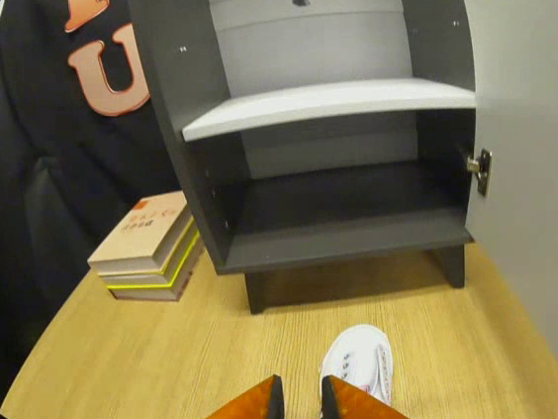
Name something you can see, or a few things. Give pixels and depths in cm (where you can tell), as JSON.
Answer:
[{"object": "metal fitting", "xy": [479, 171], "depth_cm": 29.8}, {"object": "pale shelf", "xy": [332, 107], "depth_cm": 31.6}, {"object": "white shoe", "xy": [359, 361]}, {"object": "dark grey shoe cabinet", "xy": [174, 75], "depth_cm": 32.0}, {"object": "wooden table", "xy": [135, 364], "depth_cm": 37.8}]

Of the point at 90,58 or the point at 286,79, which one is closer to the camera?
the point at 286,79

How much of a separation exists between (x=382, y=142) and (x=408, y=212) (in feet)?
0.713

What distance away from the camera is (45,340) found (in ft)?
1.481

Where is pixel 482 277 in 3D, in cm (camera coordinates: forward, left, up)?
(39.8, -29.7, -10.7)

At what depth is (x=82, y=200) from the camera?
923 millimetres

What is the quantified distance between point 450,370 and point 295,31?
0.633 meters

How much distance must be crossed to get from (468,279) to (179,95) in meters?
0.468

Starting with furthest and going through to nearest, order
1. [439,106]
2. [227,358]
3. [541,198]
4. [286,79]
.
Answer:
[286,79] → [227,358] → [439,106] → [541,198]

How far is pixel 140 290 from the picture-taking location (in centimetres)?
50.3

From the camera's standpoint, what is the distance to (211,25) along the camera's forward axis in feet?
1.554

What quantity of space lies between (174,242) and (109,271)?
5.15 inches

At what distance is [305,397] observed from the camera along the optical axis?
294 mm

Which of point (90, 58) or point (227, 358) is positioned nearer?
point (227, 358)

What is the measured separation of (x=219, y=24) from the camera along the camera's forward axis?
1.629ft

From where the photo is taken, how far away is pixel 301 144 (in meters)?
0.586

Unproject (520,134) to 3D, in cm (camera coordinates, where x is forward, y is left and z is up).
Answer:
(21.6, -20.4, 8.3)

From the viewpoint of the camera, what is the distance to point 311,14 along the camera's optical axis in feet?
1.577
